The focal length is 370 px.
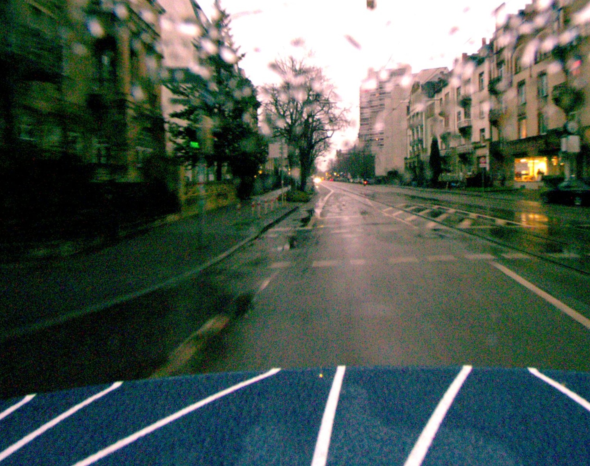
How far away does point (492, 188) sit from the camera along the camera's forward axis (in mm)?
32996

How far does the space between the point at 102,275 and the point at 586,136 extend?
32538 millimetres

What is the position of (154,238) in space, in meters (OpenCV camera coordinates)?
(-3.76, 0.05, 11.06)

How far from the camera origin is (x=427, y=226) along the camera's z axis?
1132 cm

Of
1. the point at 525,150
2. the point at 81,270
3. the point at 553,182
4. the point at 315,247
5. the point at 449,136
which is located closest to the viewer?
the point at 81,270

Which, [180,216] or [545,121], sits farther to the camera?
[545,121]

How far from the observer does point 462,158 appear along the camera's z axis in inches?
1870

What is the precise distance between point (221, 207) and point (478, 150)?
37.1 metres

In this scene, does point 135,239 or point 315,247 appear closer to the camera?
point 315,247

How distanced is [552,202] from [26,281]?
24.7m

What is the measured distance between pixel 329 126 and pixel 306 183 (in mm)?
10099

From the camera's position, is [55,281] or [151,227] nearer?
[55,281]

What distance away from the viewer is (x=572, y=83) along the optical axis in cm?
2548

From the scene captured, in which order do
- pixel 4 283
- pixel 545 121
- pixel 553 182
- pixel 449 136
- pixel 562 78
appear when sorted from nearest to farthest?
pixel 4 283 < pixel 553 182 < pixel 562 78 < pixel 545 121 < pixel 449 136

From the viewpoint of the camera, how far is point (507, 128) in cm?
3660

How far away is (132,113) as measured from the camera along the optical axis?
62.1 ft

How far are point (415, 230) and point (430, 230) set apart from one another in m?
0.45

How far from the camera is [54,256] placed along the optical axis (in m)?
7.86

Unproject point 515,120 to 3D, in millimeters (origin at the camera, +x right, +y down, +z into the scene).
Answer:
(23119, -11590, 34976)

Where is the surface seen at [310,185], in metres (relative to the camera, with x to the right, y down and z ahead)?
(2.02, -5.42, 41.35)

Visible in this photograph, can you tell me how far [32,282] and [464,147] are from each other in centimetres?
4831

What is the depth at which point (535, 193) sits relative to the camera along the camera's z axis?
27.3 meters

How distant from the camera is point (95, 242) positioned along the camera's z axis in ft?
29.8
